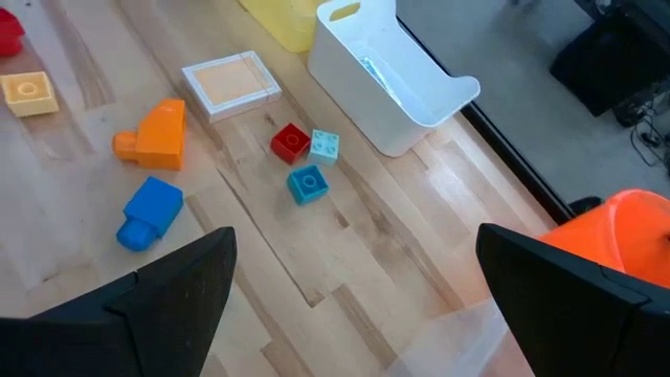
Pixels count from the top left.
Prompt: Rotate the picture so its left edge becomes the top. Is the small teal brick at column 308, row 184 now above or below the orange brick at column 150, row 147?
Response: below

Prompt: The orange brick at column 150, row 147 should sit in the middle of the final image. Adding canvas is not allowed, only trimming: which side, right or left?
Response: right

